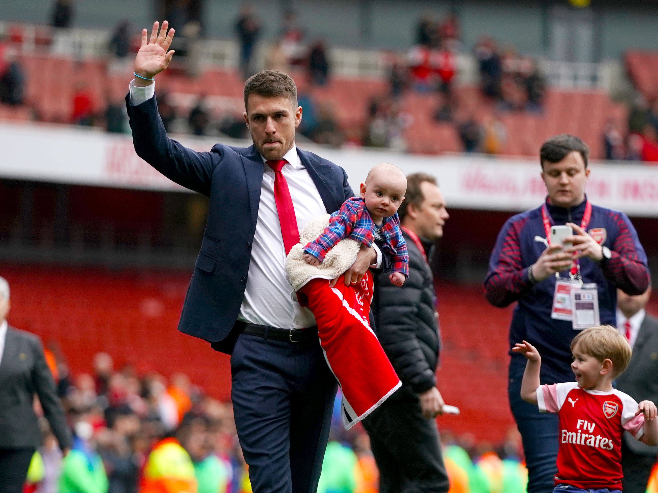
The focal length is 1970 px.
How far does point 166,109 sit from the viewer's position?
118ft

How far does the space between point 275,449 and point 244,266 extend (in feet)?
2.40

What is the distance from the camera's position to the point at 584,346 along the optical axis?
837 centimetres

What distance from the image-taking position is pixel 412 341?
9806mm

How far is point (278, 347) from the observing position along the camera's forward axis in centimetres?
775

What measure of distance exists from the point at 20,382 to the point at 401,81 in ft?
101

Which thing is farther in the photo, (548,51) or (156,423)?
(548,51)

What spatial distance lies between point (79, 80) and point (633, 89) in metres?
15.6

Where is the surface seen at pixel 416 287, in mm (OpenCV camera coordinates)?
(446, 208, 9986)

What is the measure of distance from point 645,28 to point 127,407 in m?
34.1

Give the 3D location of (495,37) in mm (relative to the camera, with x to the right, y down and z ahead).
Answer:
(4463, -5603, 52860)

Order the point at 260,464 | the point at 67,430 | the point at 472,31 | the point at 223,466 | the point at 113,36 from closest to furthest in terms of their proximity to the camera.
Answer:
the point at 260,464 < the point at 67,430 < the point at 223,466 < the point at 113,36 < the point at 472,31

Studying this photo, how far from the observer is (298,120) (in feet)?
26.8

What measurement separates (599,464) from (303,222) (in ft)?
5.40

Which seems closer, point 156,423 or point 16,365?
point 16,365

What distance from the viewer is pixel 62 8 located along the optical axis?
40450 millimetres

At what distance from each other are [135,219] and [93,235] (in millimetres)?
1561

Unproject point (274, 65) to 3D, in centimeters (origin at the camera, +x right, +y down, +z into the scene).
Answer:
(-106, -355, 3859)

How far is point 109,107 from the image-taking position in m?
35.8

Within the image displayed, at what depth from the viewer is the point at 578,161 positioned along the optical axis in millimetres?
9919

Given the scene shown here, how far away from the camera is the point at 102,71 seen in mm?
40765

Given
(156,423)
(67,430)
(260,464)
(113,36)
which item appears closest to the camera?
(260,464)

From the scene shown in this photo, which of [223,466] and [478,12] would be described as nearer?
[223,466]
